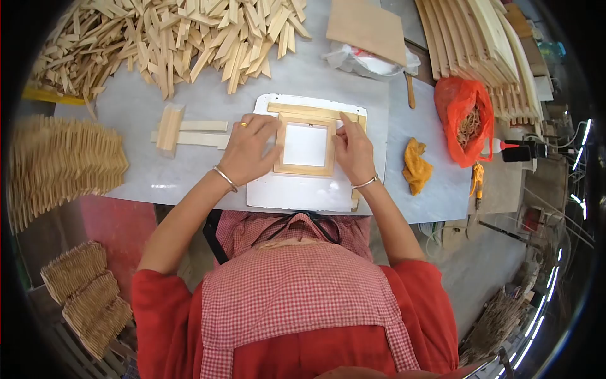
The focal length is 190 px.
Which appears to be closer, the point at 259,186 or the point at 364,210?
the point at 259,186

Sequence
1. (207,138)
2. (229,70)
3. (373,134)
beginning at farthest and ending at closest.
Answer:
(373,134)
(207,138)
(229,70)

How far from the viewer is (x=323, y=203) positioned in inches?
15.54

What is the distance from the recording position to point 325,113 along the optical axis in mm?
364

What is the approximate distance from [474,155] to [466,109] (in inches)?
5.43

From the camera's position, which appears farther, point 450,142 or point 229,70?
point 450,142

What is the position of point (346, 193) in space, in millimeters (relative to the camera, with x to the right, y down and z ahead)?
(89, 11, 400)

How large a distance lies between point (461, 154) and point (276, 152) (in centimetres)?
45.5

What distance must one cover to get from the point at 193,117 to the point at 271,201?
0.779 feet

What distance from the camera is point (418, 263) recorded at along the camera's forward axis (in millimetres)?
270

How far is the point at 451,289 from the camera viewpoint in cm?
157.1

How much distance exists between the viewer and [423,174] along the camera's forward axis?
39.3cm

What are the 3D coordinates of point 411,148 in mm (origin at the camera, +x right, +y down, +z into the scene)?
(253, -93, 398)

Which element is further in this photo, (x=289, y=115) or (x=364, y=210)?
(x=364, y=210)

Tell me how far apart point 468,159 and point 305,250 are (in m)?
0.486

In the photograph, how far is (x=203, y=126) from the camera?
1.087 feet

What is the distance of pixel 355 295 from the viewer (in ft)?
0.599

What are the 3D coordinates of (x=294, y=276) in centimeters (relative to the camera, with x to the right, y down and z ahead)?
(-1.0, 9.6, 19.6)

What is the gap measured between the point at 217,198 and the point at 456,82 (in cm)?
62.9

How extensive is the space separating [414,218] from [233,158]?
0.445 m

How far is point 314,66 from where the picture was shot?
349 millimetres

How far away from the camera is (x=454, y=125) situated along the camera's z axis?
1.209 ft

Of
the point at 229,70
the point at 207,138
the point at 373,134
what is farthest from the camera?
the point at 373,134
